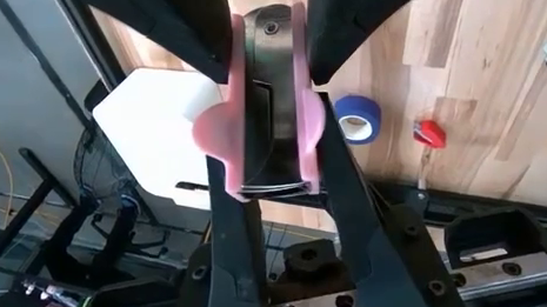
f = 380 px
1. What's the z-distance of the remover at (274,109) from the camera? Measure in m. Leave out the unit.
0.10
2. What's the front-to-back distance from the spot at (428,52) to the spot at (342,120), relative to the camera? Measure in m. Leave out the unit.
0.10
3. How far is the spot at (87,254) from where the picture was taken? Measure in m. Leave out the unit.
3.65
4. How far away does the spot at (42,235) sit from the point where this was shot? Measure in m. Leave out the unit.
3.94
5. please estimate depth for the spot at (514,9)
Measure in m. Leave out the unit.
0.31
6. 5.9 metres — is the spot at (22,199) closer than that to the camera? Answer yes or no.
yes
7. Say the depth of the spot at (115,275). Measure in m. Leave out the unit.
2.83
